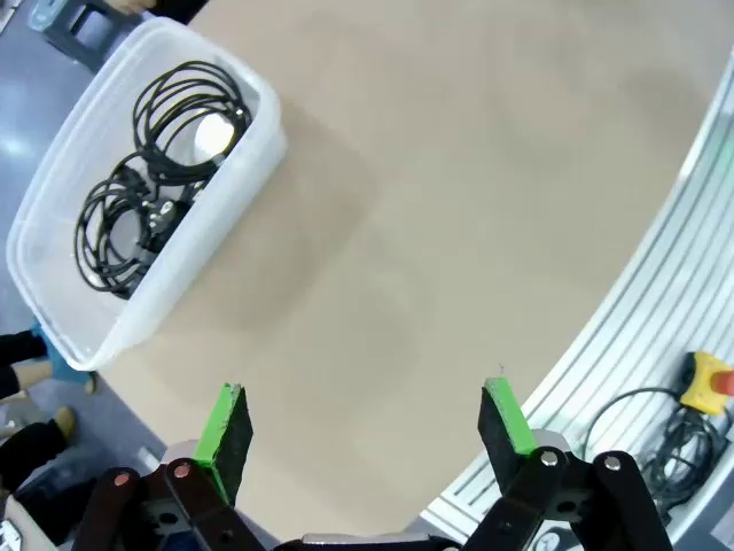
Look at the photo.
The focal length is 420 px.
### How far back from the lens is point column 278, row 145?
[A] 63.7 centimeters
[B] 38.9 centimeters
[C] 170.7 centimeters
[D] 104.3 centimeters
B

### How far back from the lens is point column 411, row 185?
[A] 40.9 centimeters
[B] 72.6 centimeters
A

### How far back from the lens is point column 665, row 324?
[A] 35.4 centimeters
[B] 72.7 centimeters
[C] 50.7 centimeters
C

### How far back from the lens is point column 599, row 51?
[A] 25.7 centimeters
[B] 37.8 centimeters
B

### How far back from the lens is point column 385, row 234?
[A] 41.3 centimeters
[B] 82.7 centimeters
A

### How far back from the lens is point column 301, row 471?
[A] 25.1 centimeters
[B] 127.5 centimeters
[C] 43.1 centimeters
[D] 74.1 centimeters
C

